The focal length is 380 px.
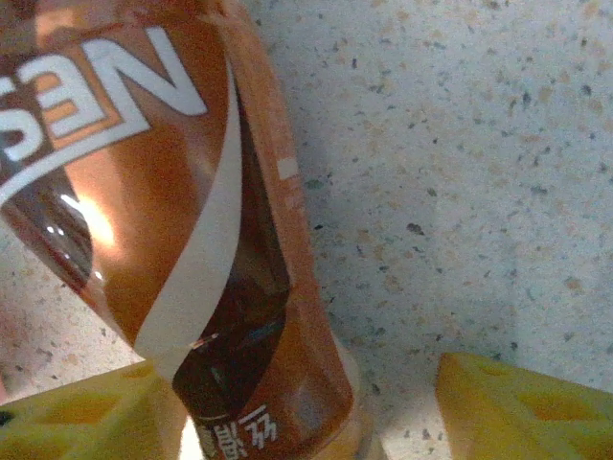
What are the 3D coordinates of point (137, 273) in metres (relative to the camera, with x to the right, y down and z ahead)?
(-0.026, 0.006, 0.056)

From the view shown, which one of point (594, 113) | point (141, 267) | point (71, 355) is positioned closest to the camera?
point (141, 267)

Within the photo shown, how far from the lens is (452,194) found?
3.73 inches

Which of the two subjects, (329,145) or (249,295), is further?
(329,145)

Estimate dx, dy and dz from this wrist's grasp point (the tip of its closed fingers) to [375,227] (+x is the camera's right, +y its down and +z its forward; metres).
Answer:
(0.016, -0.036, 0.005)

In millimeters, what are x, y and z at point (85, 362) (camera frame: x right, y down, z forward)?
(-69, 40, 116)

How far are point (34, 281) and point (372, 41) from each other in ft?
0.406

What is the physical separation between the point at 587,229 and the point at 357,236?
2.18 inches

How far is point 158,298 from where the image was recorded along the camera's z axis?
5.8cm

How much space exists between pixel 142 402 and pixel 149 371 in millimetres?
11

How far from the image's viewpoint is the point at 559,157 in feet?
0.295

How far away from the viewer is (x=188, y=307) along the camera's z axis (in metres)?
0.059

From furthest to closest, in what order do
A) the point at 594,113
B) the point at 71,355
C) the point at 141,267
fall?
the point at 71,355, the point at 594,113, the point at 141,267

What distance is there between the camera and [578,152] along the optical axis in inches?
3.52

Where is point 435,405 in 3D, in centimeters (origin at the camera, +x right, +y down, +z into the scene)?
(3.3, 4.5, 9.8)

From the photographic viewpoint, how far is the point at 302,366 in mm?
69

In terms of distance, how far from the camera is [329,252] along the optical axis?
101mm

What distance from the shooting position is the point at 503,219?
9.3 centimetres

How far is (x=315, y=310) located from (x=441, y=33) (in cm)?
7.5

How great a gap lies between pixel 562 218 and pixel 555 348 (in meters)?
0.032

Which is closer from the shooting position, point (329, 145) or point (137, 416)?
point (137, 416)

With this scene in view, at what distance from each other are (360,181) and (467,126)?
30 millimetres

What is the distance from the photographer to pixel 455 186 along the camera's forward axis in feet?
0.310

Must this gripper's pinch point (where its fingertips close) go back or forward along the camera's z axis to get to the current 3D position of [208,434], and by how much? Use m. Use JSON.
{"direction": "back", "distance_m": 0.024}

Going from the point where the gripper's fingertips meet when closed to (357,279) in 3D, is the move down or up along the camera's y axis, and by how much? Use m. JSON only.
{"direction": "up", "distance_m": 0.023}

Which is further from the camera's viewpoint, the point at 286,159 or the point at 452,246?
the point at 452,246

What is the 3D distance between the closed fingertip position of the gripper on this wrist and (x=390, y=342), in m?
0.022
